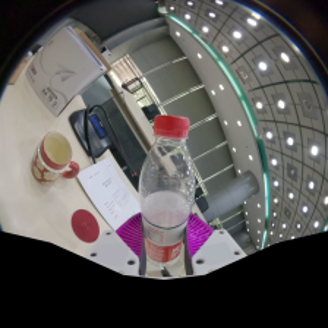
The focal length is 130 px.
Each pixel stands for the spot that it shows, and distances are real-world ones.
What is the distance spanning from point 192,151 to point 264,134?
3166 millimetres

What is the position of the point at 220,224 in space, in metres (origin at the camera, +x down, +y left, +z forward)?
(3.961, -3.581, 6.995)

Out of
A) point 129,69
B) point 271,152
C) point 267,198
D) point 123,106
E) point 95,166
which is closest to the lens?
point 95,166

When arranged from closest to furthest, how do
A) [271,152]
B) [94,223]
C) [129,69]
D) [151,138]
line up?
[94,223], [151,138], [271,152], [129,69]

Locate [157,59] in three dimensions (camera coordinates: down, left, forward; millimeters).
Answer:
(-3870, 275, 3552)

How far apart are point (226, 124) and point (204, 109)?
105.0 cm

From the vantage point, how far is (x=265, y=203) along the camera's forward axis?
11.085 feet

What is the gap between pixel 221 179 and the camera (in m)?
5.776

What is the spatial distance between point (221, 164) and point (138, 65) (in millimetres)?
5492

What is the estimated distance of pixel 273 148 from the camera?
2.164m

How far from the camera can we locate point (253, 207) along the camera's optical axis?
15.263 feet

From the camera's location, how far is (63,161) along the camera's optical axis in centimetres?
18.4

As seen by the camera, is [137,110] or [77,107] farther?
[137,110]

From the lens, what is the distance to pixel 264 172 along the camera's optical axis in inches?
118.00

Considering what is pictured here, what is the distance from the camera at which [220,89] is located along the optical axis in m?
3.163

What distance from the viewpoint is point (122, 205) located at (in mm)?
423

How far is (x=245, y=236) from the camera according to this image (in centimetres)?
615.7

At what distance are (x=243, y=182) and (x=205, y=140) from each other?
228.3 cm

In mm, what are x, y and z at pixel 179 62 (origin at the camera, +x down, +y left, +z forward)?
(-3800, -548, 3646)

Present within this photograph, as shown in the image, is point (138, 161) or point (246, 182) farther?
point (246, 182)

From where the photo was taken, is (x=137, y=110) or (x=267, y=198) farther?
(x=267, y=198)

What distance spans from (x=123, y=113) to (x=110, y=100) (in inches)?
15.57

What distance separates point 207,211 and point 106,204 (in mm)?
4279
